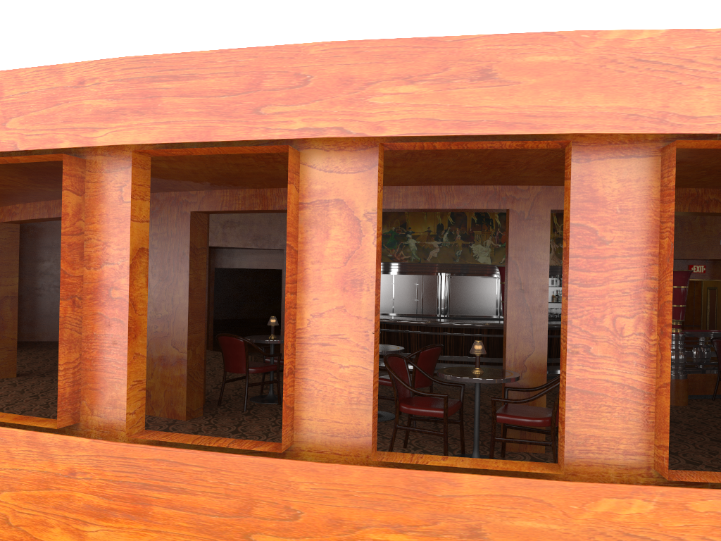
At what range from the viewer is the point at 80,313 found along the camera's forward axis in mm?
3397

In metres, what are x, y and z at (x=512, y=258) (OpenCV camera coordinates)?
(1.29, -0.17, 5.28)

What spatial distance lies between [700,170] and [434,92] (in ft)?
8.66

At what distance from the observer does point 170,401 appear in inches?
244

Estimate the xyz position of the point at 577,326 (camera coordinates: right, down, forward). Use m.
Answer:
(0.99, 0.21, 2.84)

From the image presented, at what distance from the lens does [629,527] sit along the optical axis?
2604 mm

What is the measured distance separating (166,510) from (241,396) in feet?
14.6

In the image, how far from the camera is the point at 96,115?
312cm

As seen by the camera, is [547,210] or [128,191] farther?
[547,210]

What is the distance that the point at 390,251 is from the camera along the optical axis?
1473 cm

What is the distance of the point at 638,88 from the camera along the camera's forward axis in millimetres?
2600

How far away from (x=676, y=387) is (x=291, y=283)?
20.3 ft

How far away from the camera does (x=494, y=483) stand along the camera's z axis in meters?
2.68

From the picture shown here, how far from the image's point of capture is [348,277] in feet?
9.89

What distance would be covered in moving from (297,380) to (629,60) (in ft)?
6.77

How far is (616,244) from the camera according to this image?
2818mm

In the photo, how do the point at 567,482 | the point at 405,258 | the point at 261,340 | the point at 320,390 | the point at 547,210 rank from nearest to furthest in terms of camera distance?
the point at 567,482, the point at 320,390, the point at 547,210, the point at 261,340, the point at 405,258

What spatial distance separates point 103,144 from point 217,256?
11884 millimetres

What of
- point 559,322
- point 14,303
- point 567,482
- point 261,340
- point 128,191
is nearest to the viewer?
point 567,482

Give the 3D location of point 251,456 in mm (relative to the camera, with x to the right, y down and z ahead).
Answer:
(-505, 821, 2897)

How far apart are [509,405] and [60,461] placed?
3255 mm

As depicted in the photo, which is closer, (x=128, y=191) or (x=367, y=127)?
(x=367, y=127)

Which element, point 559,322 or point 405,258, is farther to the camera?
point 405,258
